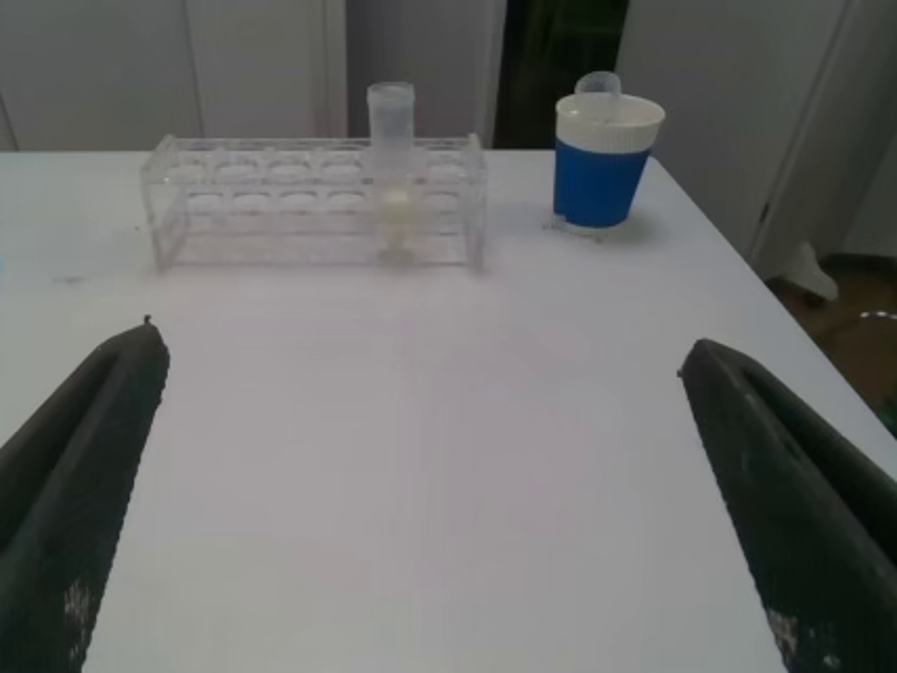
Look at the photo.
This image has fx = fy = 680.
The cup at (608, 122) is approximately 68 mm in width.
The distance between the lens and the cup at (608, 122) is 501 mm.
